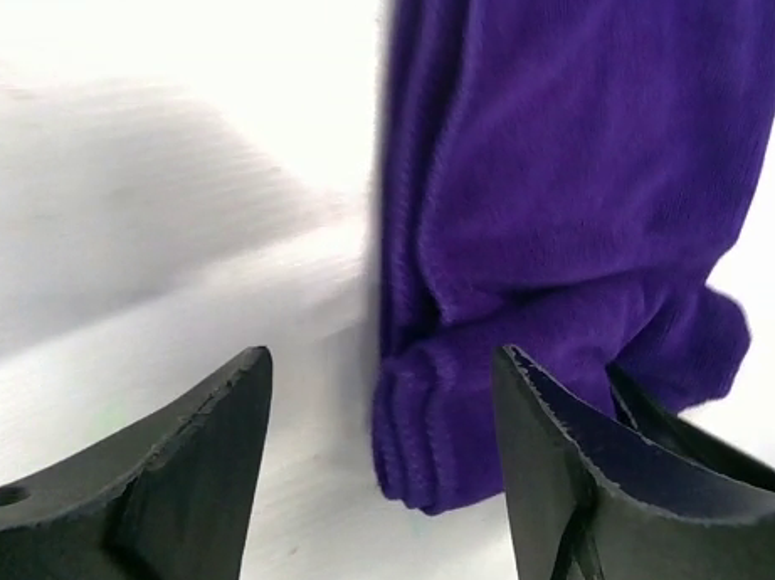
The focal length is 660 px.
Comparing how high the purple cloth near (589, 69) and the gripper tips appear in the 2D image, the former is higher.
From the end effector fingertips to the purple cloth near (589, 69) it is 11.2 cm.
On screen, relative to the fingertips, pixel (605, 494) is lower.
